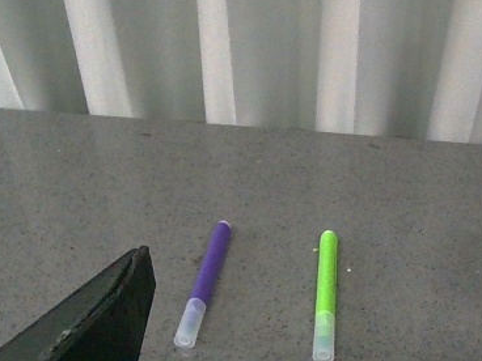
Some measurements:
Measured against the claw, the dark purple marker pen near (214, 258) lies left.
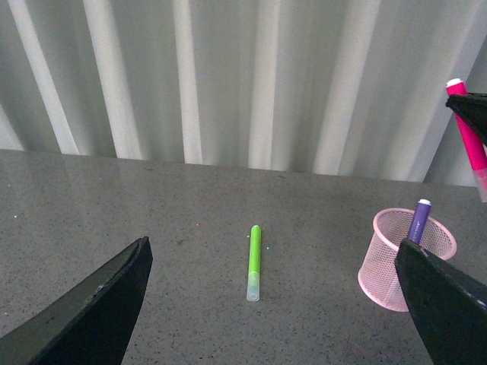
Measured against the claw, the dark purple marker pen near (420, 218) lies right.
